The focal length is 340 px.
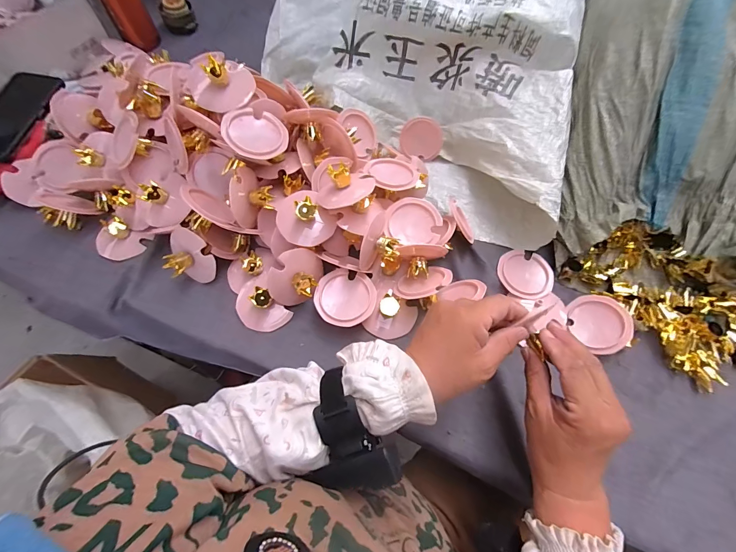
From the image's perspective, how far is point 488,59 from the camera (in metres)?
0.554

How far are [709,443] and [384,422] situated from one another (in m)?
0.426

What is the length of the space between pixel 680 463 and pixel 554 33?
59.3 centimetres

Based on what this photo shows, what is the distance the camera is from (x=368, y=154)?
533 millimetres

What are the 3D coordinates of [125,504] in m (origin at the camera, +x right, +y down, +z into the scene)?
(-0.145, 0.137, 0.205)

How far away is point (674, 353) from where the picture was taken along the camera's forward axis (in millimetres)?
436

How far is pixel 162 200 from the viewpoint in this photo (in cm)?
45.9

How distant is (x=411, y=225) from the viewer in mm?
451

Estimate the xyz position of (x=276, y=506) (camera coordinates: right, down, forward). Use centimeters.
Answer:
(-6.4, 16.2, 24.0)

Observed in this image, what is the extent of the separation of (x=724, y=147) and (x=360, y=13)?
1.832 feet

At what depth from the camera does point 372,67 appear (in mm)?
604

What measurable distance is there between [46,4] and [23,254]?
1.655 ft

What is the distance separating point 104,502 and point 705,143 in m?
0.712

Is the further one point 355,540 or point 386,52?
point 386,52

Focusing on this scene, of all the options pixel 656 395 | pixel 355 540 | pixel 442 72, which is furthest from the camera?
pixel 442 72

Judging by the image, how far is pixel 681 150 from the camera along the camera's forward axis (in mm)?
453

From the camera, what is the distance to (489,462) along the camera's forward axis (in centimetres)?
39.0

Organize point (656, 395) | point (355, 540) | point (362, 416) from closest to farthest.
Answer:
point (355, 540) → point (362, 416) → point (656, 395)

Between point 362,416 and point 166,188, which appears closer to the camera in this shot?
point 362,416

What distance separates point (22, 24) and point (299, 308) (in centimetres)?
73.8

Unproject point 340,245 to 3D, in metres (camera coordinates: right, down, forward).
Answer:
(-0.038, -0.042, 0.474)

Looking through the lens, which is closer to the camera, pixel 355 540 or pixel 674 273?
pixel 355 540

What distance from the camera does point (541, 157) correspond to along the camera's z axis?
18.44 inches
